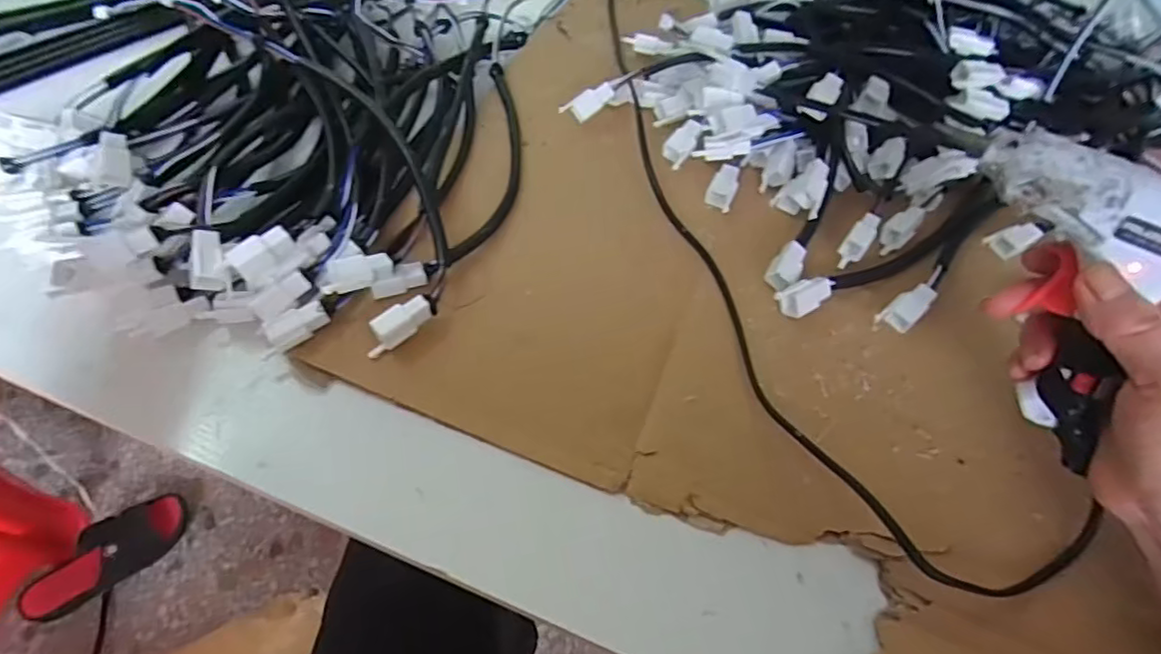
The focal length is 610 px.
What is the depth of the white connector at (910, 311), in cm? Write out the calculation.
Opposite edges: (888, 326), (930, 286)
Real size across the view ≈ 3.4 cm
Apparent size = √((930 - 888)² + (326 - 286)²) = 58 px
Depth = focal length · real size / apparent size = 610 · 3.4 / 58 = 35.8 cm
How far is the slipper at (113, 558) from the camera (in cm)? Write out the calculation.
Opposite edges: (16, 608), (187, 504)
Real size across the view ≈ 29.9 cm
Apparent size = √((187 - 16)² + (608 - 504)²) = 200 px
Depth = focal length · real size / apparent size = 610 · 29.9 / 200 = 91.2 cm
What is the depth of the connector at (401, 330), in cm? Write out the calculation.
Opposite edges: (367, 354), (434, 310)
Real size across the view ≈ 4.2 cm
Apparent size = √((434 - 367)² + (354 - 310)²) = 80 px
Depth = focal length · real size / apparent size = 610 · 4.2 / 80 = 32.0 cm
